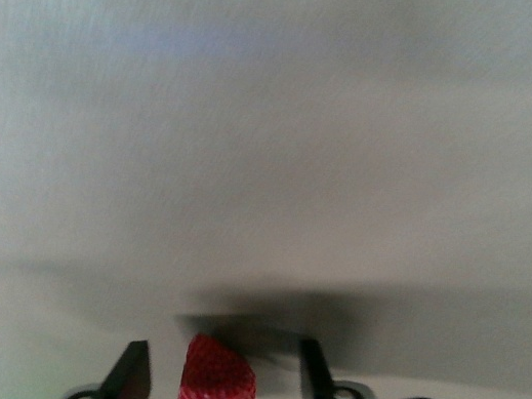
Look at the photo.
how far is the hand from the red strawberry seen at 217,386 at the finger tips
1.8 centimetres
